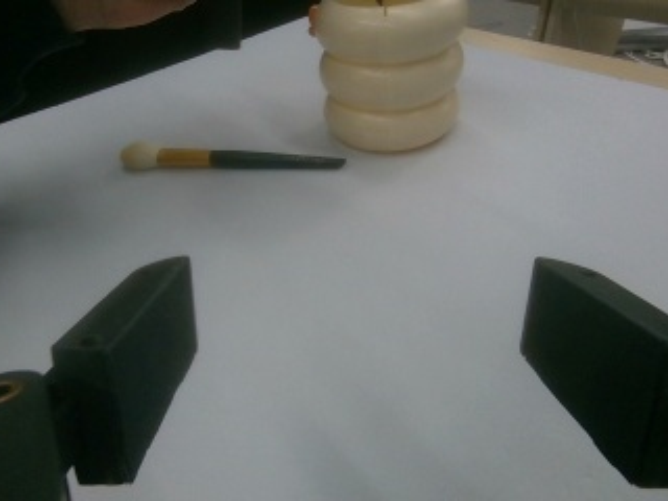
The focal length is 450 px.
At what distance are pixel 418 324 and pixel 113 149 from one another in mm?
303

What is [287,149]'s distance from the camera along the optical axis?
0.352m

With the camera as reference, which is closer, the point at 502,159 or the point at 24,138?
the point at 502,159

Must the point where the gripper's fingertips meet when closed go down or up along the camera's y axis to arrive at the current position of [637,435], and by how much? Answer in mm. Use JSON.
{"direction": "down", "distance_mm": 21}

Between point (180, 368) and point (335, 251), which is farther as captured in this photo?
point (335, 251)

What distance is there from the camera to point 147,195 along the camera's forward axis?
0.323m

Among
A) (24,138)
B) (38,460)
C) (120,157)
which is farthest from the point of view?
(24,138)

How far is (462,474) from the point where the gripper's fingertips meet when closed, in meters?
0.103

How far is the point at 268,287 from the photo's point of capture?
248 mm

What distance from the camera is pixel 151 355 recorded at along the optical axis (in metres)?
0.076

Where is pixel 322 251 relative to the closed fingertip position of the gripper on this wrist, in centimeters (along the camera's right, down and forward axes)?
(-1.1, -0.8, 15.2)

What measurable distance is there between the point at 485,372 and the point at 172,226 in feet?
0.683

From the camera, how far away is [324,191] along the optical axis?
30.8 centimetres

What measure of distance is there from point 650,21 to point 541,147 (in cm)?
138.3

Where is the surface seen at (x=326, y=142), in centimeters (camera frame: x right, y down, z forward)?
(-0.6, -8.4, 35.3)

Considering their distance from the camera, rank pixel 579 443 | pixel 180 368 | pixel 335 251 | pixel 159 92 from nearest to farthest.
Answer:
pixel 180 368, pixel 579 443, pixel 335 251, pixel 159 92

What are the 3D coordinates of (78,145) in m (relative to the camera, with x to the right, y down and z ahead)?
(-0.225, -0.093, 0.387)

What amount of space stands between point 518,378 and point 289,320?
0.109 m

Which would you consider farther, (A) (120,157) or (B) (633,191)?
(A) (120,157)

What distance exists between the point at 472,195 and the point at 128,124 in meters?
0.312

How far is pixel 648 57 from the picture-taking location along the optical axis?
5.955 ft

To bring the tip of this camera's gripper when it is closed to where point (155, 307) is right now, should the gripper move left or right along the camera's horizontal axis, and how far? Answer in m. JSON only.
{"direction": "left", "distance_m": 0.036}

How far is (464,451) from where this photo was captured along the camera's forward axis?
0.176m

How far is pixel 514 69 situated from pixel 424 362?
0.327m

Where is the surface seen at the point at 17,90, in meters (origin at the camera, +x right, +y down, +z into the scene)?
(-0.189, -0.096, 0.261)

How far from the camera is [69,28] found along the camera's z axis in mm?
254

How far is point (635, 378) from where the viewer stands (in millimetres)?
74
